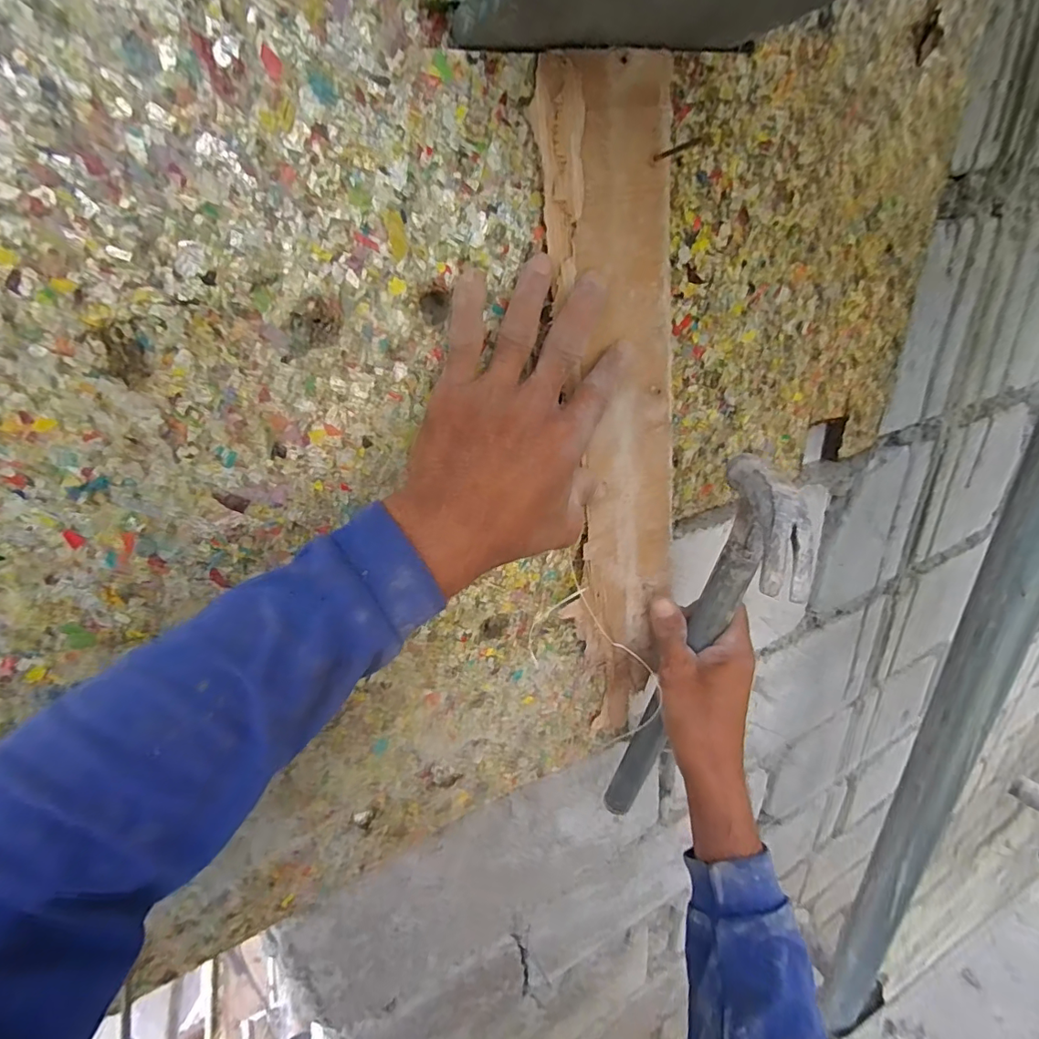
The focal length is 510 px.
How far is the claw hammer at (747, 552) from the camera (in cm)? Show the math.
Edge pixels: (757, 455), (623, 814)
True size across the view ≈ 30.7 cm
Size in the image = √((757 - 623)² + (814 - 455)²) = 383 px
Distance from the camera = focal length × true size / size in the image = 510 × 30.7 / 383 = 40.9 cm
